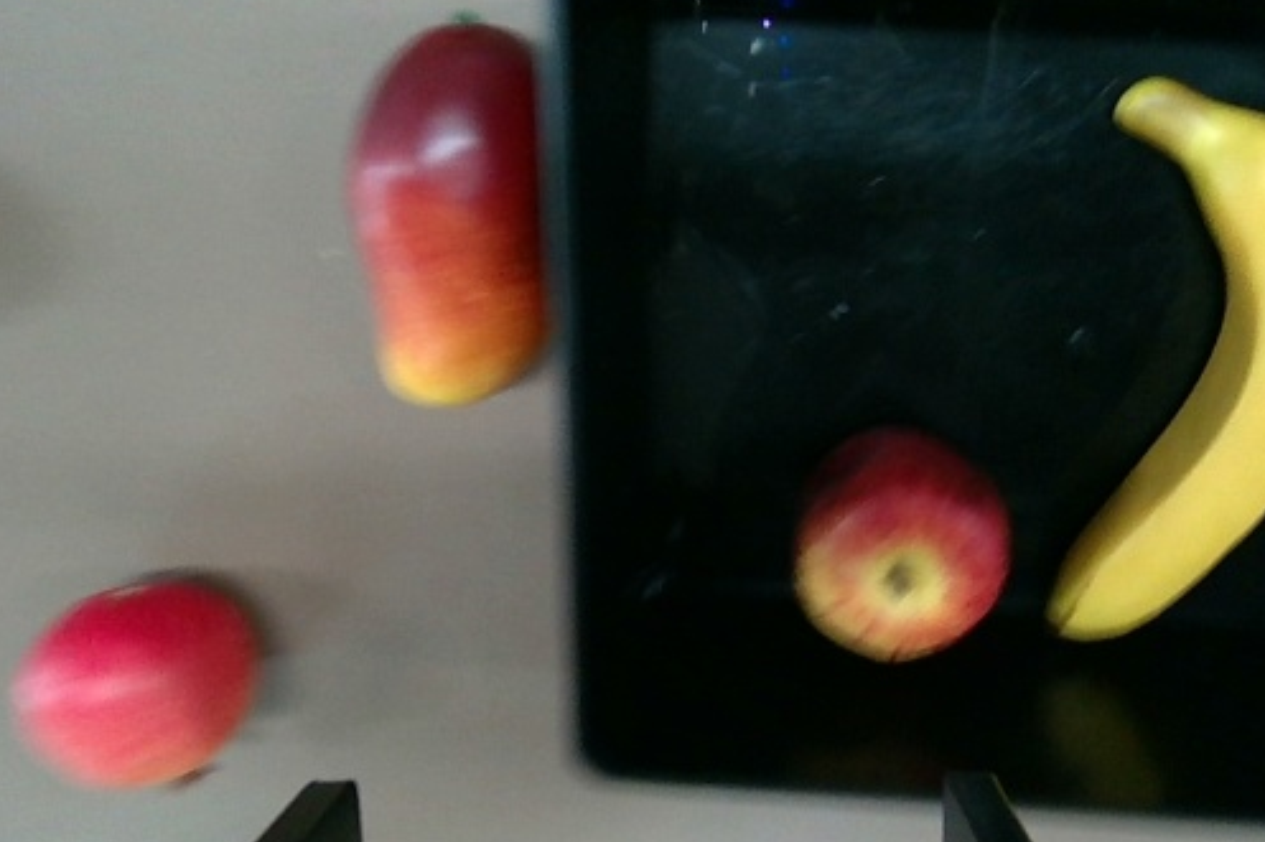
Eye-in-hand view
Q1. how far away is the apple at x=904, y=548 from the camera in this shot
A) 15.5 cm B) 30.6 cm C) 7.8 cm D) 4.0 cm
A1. B) 30.6 cm

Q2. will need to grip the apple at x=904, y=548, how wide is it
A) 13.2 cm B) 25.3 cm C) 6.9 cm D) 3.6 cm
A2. C) 6.9 cm

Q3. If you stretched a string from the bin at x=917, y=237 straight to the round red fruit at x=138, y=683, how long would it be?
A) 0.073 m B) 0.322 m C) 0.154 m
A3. B) 0.322 m

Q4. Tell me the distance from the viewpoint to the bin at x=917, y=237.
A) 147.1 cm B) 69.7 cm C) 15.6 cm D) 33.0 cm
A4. D) 33.0 cm

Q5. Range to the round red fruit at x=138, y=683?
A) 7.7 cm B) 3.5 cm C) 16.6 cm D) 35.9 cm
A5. D) 35.9 cm

